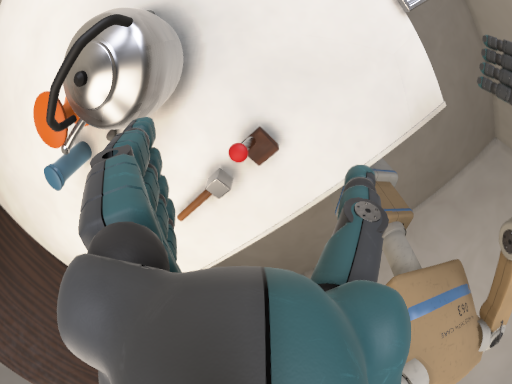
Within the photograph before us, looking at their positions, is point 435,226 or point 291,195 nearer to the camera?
point 291,195

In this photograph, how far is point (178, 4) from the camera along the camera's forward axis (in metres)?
0.250

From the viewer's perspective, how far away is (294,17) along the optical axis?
0.274 meters

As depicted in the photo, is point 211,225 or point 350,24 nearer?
point 350,24

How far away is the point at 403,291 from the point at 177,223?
25.93 inches

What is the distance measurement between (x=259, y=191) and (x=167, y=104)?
12.04 inches

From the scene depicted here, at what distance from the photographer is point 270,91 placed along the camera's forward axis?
369 millimetres

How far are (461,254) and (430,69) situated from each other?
6.110 feet

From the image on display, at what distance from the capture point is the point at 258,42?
1.011ft

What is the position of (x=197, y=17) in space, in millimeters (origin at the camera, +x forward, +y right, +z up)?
(272, -109, 327)

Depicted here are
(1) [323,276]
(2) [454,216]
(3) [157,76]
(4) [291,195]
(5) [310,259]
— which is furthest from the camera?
(5) [310,259]

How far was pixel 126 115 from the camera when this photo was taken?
0.243 meters

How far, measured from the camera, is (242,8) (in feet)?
0.869

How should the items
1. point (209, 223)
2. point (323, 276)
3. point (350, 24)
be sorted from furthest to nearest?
point (209, 223)
point (350, 24)
point (323, 276)

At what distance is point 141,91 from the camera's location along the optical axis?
22.5 centimetres

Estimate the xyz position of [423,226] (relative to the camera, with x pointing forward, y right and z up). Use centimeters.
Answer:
(158.6, 172.9, -35.6)

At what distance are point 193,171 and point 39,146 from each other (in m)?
0.616

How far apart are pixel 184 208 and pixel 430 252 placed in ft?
6.945

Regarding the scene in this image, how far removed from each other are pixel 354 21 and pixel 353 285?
0.449 m

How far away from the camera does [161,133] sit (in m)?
0.421

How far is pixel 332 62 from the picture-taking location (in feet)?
1.066

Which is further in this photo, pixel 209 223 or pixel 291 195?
pixel 209 223

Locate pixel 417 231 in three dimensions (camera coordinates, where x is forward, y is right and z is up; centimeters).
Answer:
(161.6, 166.7, -40.8)
